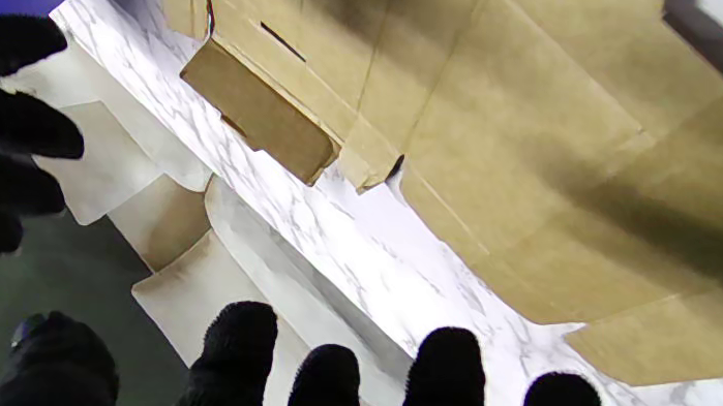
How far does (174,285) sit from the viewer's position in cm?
75.0

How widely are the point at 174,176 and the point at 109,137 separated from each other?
119mm

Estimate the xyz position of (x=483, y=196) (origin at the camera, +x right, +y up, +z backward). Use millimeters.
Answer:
(45, 2, -232)

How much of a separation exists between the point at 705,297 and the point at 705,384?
0.05m

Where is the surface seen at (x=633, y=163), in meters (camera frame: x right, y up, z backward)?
(0.072, 0.010, -0.169)

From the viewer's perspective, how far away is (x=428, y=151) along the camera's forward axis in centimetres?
24.0

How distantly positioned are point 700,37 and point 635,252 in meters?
0.07

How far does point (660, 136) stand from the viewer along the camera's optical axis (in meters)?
0.16

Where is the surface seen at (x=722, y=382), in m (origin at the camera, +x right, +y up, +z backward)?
(0.119, -0.061, -0.209)

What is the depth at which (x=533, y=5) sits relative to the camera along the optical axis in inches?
6.30

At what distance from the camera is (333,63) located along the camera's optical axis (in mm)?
254

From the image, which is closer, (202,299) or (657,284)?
(657,284)

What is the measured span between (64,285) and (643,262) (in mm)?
724

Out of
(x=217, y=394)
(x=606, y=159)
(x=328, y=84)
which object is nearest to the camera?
(x=217, y=394)

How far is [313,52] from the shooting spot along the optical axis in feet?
0.85

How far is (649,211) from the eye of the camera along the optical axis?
0.18 meters

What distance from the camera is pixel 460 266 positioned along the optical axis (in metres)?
0.30

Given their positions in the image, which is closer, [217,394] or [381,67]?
[217,394]

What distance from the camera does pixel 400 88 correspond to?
22.8cm

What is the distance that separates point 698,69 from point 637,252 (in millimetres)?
69

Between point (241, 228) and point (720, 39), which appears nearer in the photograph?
point (720, 39)

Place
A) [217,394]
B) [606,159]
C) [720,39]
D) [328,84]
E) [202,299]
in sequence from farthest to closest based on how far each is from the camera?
[202,299], [328,84], [606,159], [720,39], [217,394]

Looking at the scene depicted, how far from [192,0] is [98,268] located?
56.1 cm
